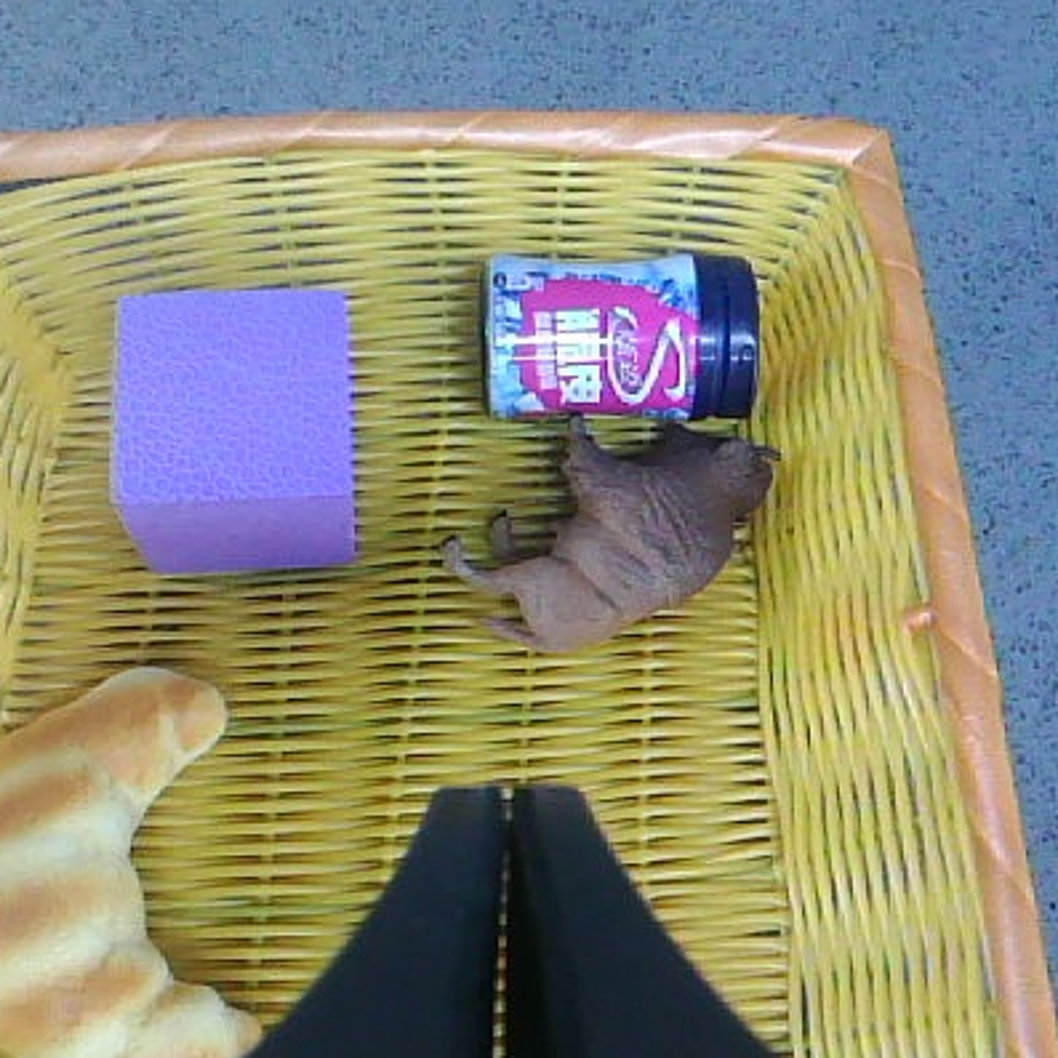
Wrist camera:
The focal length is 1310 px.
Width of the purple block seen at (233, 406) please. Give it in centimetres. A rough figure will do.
Somewhere near 6 cm.
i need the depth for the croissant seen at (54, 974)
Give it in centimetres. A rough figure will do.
The depth is 31 cm.
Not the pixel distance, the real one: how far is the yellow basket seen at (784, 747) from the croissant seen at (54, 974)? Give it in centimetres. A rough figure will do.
I get 19 cm.
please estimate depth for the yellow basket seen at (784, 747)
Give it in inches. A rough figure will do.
Around 14 in.
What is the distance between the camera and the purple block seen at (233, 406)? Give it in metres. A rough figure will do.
It's about 0.34 m away.
